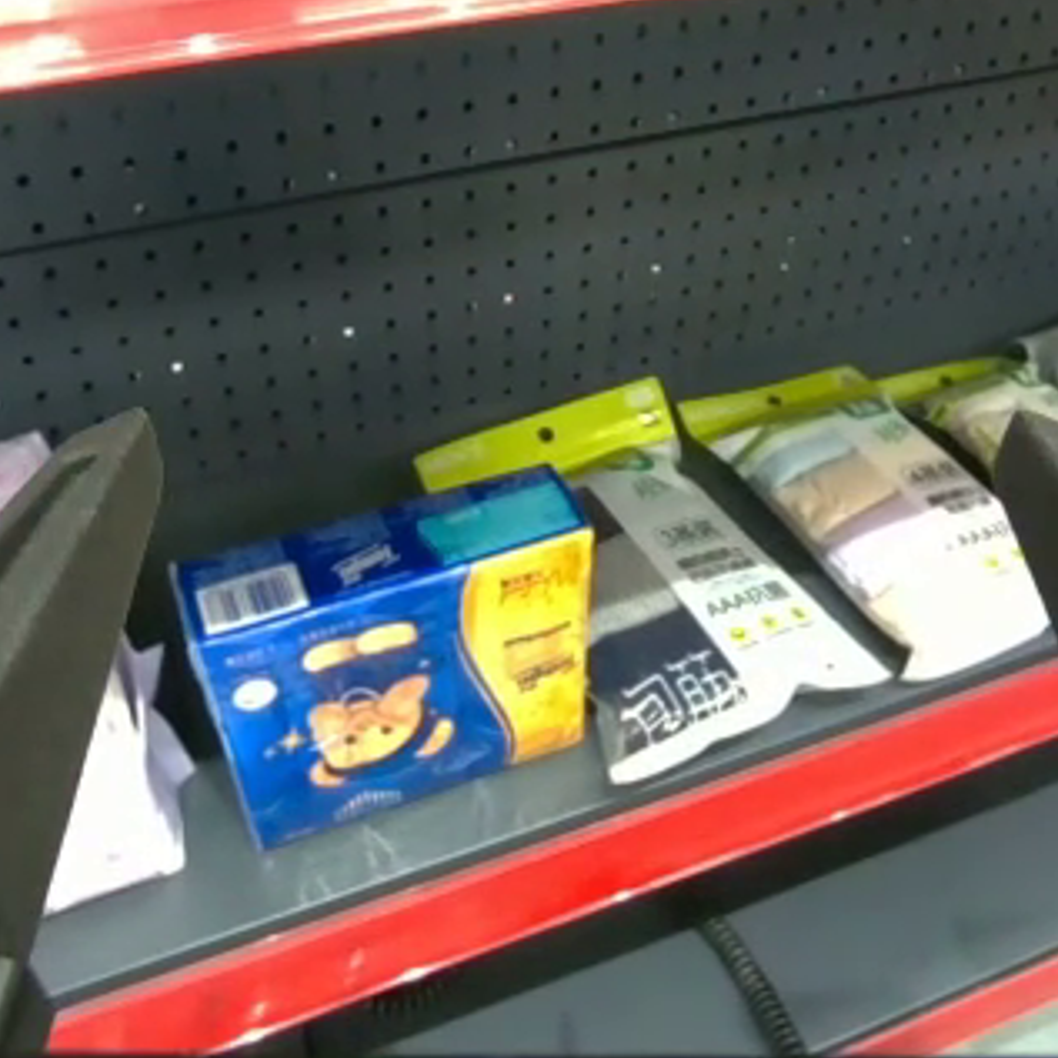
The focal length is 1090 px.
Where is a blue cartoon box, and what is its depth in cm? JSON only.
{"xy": [382, 625], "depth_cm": 42.0}
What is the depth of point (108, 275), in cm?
53.7
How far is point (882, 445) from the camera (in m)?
0.651
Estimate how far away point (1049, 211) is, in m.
0.741
